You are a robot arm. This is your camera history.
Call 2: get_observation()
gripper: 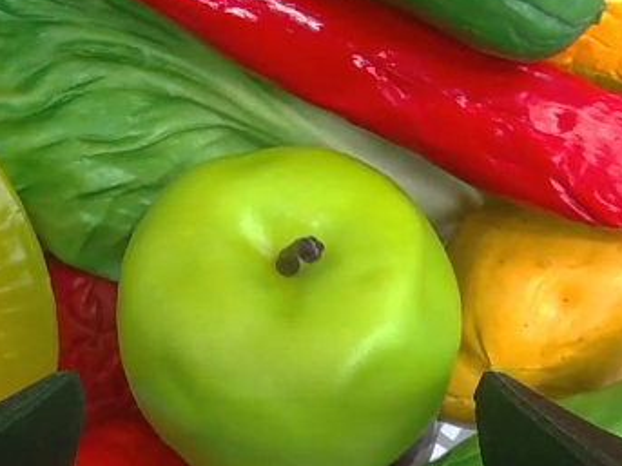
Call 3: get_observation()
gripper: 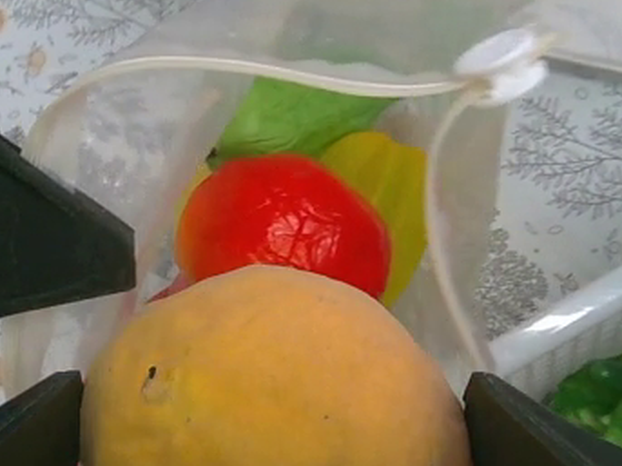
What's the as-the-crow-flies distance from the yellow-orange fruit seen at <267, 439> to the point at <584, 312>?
Roughly 0.192 m

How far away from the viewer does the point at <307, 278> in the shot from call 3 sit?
Roughly 0.134 m

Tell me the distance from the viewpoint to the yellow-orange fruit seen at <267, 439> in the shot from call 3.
Roughly 0.109 m

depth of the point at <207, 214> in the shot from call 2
Roughly 0.146 m

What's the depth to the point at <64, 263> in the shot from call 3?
Roughly 0.148 m

